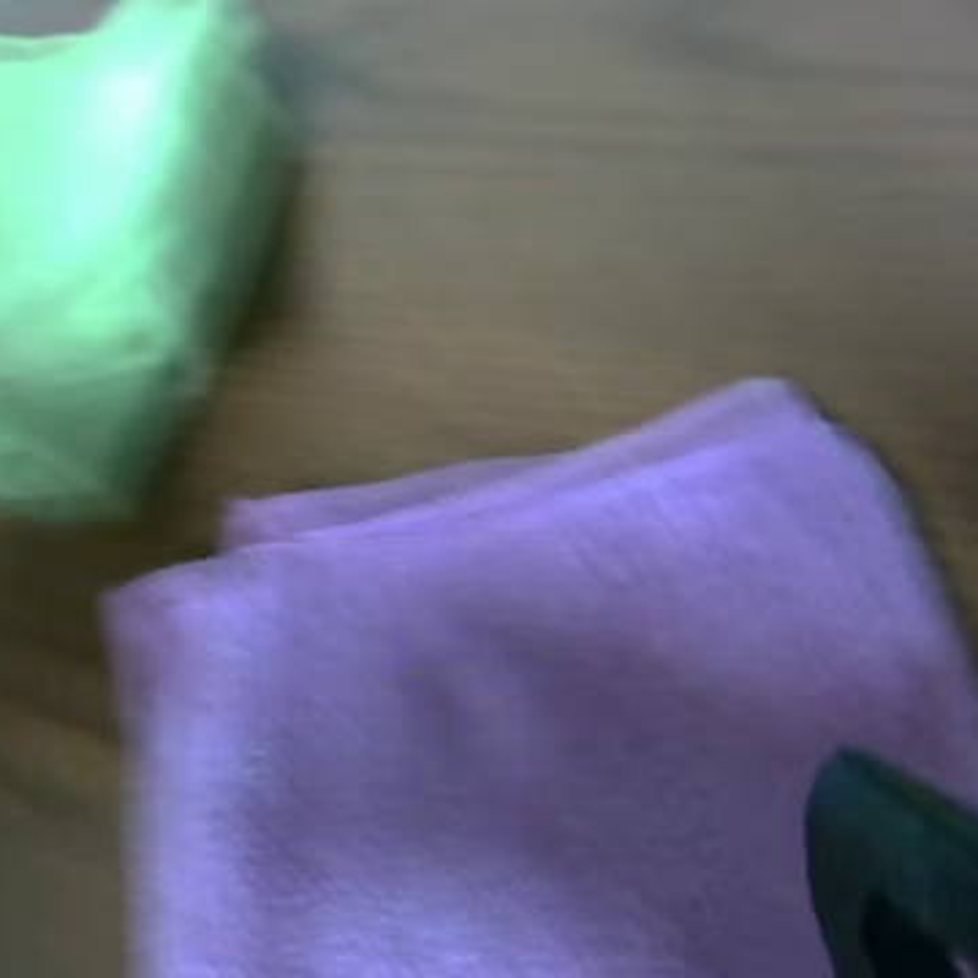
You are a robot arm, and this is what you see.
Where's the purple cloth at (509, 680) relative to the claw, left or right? right
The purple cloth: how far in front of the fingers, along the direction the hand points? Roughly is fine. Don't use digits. eight centimetres
